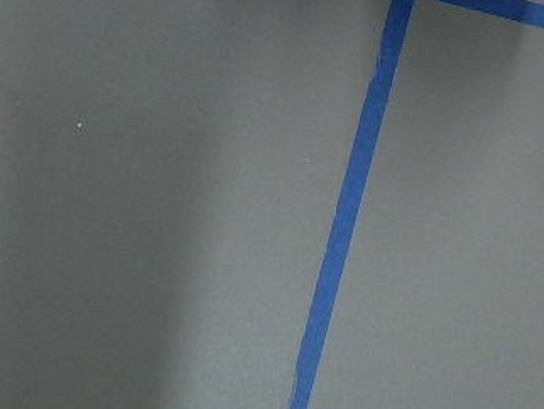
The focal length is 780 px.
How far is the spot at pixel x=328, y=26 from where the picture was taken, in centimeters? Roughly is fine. Approximately 34 centimeters.
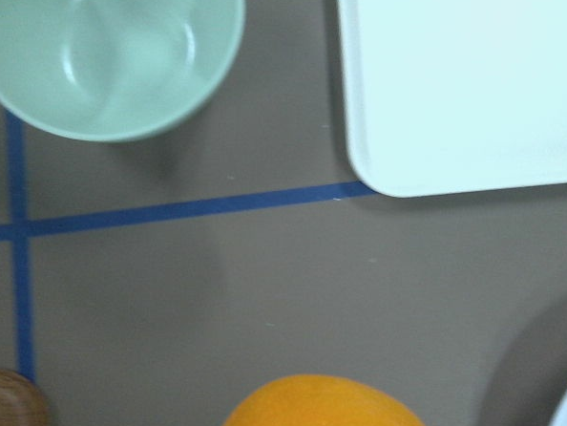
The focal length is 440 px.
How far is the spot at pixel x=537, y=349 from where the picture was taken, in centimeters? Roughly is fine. Approximately 28 centimeters.
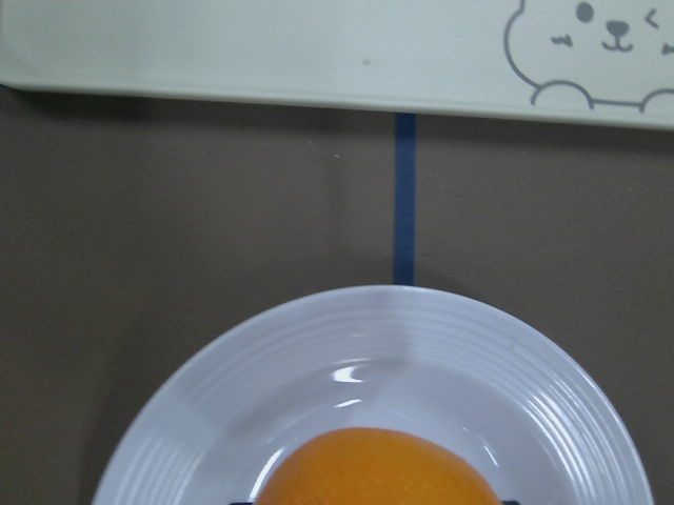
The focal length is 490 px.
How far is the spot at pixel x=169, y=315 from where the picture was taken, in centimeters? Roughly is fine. Approximately 21 centimeters.
